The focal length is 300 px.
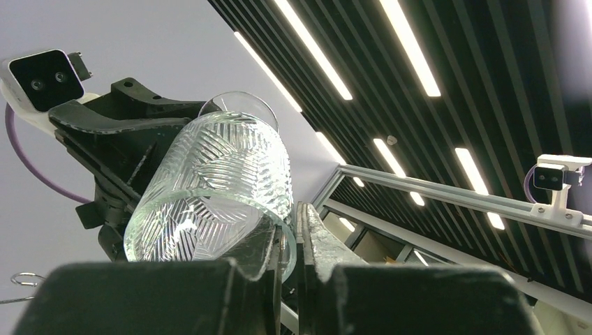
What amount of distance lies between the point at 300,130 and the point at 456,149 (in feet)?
6.196

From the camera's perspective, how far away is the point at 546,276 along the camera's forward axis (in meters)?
3.095

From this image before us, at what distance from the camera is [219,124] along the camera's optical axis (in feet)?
0.466

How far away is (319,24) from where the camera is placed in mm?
2294

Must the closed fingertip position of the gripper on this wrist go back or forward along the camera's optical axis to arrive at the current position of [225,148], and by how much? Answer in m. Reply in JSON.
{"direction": "back", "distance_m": 0.021}

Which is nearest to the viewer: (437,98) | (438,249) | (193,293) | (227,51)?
(193,293)

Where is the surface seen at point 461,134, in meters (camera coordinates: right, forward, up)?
(1.211, 2.199, 0.268)

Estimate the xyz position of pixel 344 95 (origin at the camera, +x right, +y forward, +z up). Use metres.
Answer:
(0.439, 2.805, 0.705)

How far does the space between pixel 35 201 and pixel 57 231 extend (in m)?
0.081

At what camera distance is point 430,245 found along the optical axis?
4158mm

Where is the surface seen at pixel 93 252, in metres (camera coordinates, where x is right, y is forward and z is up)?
(-0.497, 0.725, -0.199)

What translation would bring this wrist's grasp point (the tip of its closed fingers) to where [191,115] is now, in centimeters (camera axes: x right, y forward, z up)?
(-7.3, 6.3, 5.8)

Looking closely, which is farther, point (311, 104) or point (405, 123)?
point (311, 104)

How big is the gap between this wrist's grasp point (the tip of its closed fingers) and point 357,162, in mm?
3724

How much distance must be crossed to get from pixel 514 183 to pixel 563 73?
105.7 centimetres

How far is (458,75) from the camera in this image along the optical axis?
181.9 centimetres

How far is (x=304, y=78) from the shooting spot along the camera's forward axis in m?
3.049

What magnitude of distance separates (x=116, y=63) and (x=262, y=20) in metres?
2.350

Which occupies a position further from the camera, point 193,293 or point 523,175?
point 523,175

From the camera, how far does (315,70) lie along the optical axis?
2.815m

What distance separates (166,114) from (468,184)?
9.606 feet

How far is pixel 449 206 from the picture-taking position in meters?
3.278

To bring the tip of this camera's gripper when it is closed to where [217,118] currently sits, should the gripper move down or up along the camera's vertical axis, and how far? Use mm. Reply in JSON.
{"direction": "up", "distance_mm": 44}

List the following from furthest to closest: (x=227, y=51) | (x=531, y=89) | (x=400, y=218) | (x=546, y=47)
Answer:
(x=400, y=218), (x=531, y=89), (x=546, y=47), (x=227, y=51)

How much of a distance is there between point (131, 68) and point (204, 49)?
7.11 inches

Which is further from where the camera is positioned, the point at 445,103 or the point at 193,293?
the point at 445,103

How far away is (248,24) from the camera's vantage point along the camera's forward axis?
115.38 inches
